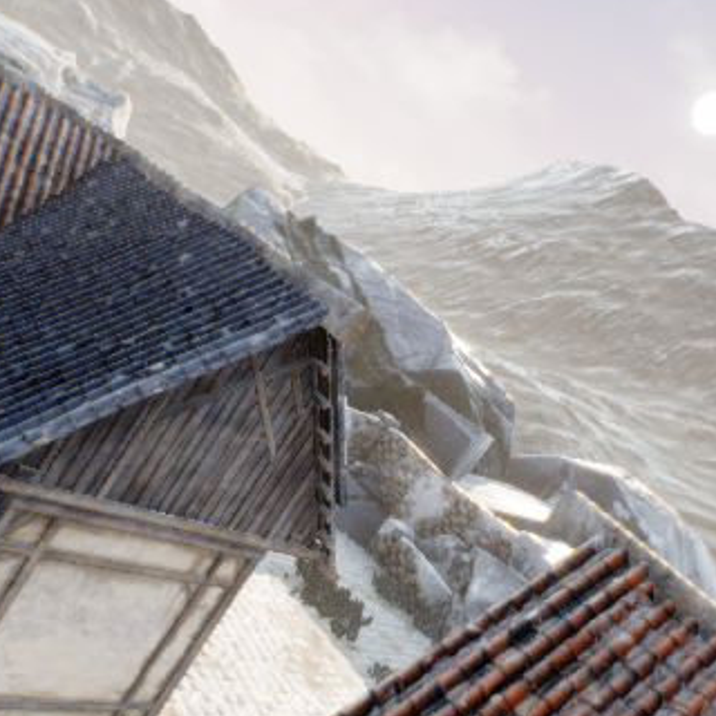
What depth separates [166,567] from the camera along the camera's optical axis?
816 centimetres

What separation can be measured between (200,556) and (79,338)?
2.74 m

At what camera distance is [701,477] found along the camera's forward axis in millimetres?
58343

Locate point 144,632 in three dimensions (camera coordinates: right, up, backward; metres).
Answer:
(-2.37, -3.13, -8.39)

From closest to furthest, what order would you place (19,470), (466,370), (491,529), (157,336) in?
(19,470) → (157,336) → (491,529) → (466,370)

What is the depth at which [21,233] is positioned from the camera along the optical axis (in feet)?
34.1

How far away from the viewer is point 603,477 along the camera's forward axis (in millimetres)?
27333

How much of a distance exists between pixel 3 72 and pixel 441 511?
1445cm

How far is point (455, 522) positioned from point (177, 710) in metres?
10.9

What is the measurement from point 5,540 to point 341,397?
3.44 meters

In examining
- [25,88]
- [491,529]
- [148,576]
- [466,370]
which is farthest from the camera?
[466,370]

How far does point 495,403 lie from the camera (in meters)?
28.4

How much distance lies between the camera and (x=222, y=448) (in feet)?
25.9

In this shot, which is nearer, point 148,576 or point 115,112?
point 148,576

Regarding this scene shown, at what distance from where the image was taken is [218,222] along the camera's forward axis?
9461 mm

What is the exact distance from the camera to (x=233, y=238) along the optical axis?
891cm

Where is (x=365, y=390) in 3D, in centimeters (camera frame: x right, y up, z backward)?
(40, -116, -2480)

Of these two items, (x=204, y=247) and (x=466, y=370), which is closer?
(x=204, y=247)

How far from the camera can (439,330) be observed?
2795cm

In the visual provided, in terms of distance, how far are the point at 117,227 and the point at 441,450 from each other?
16.0 metres

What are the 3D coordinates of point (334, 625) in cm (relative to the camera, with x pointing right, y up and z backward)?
(-41, -551, -1471)

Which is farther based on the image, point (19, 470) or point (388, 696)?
point (19, 470)

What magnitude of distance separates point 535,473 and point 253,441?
23.0 m
